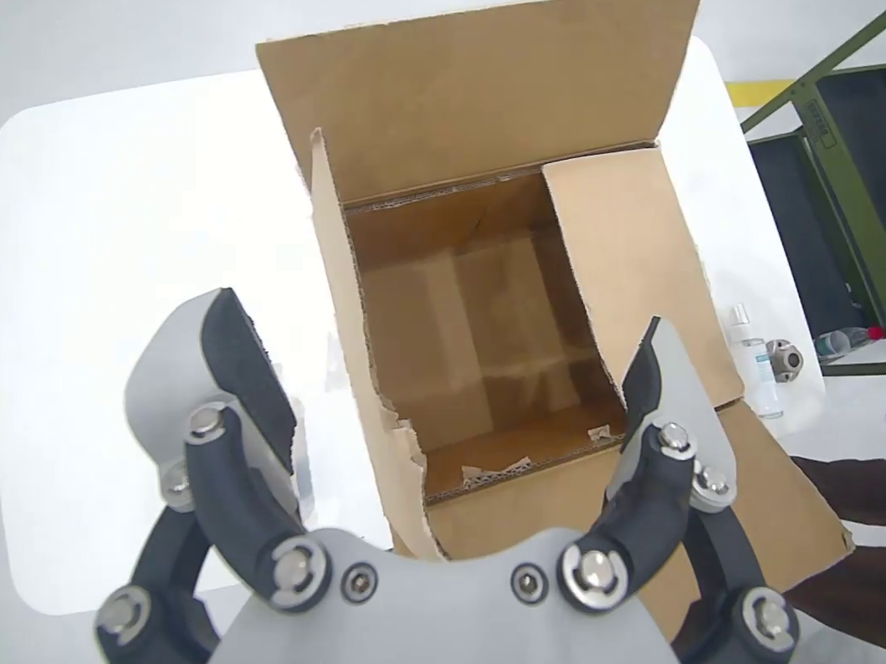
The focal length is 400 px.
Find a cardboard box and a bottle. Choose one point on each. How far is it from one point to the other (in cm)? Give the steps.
Cardboard box: at (502, 232), depth ≈ 47.6 cm
Bottle: at (751, 354), depth ≈ 47.5 cm
Gap in the image plane ≈ 34.1 cm
Depth gap = 47.6 - 47.5 = 0.1 cm
Straight-line distance = sqrt(gap in the image plane^2 + depth gap^2) = sqrt(34.1^2 + 0.1^2) = 34.1 cm
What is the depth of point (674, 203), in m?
0.35
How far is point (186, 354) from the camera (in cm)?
8.9
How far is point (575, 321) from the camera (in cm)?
48.9
